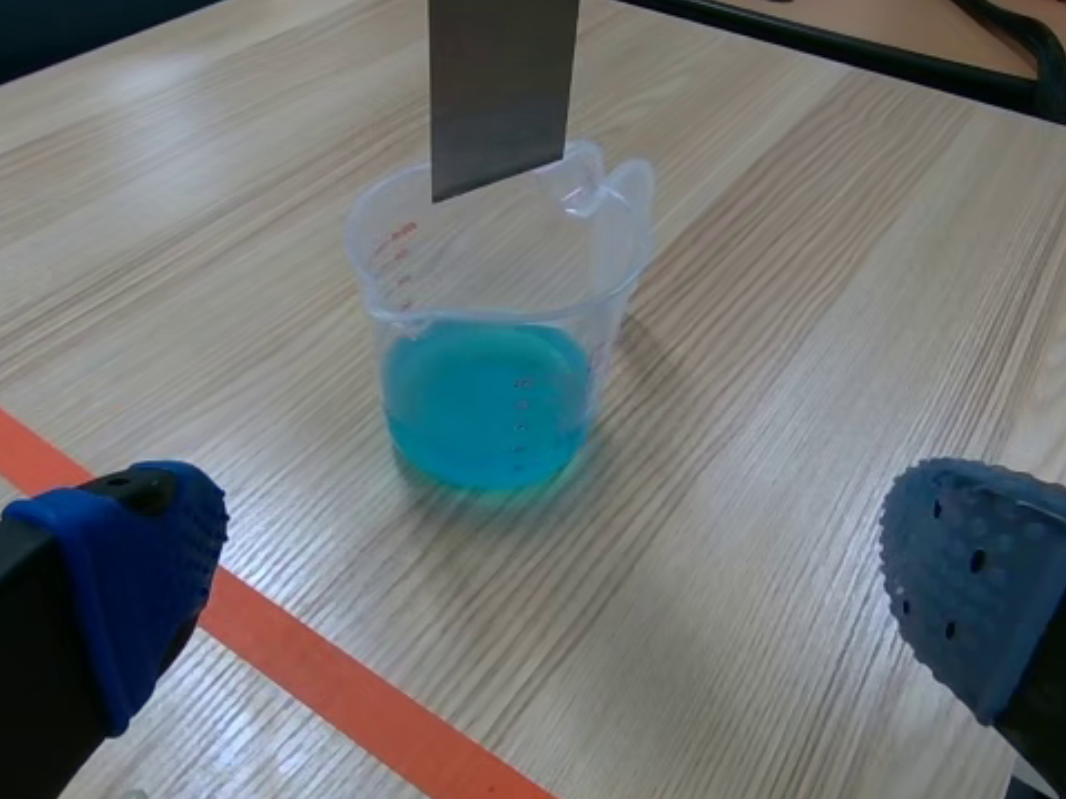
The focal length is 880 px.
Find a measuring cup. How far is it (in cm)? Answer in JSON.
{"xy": [495, 288], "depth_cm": 33.2}
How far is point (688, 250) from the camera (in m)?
0.414
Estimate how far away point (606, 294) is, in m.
0.253
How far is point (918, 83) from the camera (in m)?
0.580
